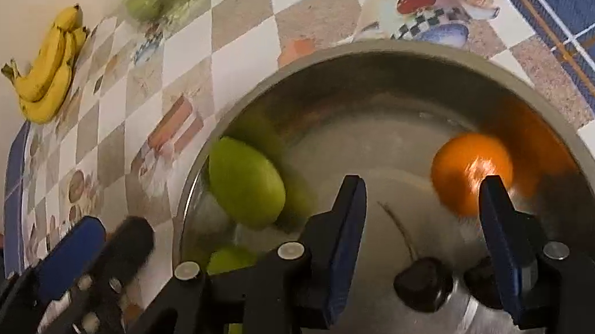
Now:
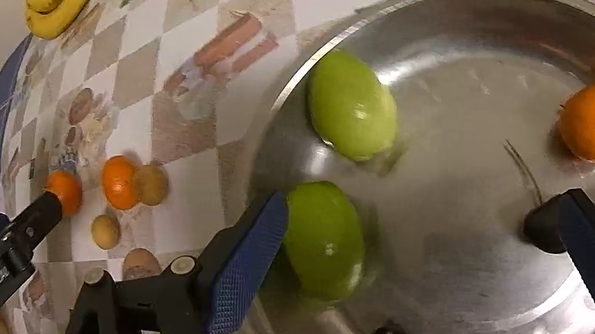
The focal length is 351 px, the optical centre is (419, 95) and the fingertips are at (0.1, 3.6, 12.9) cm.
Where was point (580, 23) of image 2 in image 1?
[444, 71]
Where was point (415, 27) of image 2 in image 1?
[295, 97]
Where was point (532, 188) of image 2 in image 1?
[409, 244]
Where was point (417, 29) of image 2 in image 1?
[298, 99]
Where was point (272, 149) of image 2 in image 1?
[198, 225]
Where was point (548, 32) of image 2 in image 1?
[417, 82]
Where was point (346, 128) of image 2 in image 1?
[240, 207]
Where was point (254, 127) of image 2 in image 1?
[180, 209]
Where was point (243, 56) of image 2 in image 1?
[181, 137]
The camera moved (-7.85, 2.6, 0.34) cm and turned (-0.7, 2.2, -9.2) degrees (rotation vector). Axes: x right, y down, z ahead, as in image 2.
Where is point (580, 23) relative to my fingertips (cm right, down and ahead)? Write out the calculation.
Same point in image 1: (444, 71)
Lens distortion: too large to triangulate
Depth ~ 17.1 cm
Right of the camera ~ 8.6 cm
Down from the camera ~ -3.9 cm
From the fingertips = (right, down, depth) - fingertips = (8.6, -3.9, 17.1) - (0.1, 3.6, 12.9) = (8.5, -7.5, 4.2) cm
Is that point where the fingertips would close? no
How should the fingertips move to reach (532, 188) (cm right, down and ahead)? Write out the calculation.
Same point in image 1: (409, 244)
Lens distortion: small
Without the rotation = (409, 244) rotated by (0.7, -2.2, 9.2) degrees = (372, 235)
Shift in x = 372 - 532 = -160 px
Pixels from centre = 372 - 419 = -47 px
Depth = (focal length * move right - pixels from centre * move ahead) / shift = (351 * (-7.85) - (-47) * 0.34) / (-160) = (-2755.35 - (-15.98)) / (-160) = -2739.37 / (-160) = 17.1 cm
Right of the camera ~ 5.8 cm
Down from the camera ~ 4.8 cm
From the fingertips = (right, down, depth) - fingertips = (5.8, 4.8, 17.1) - (0.1, 3.6, 12.9) = (5.7, 1.2, 4.2) cm
Is that point where the fingertips would close? no
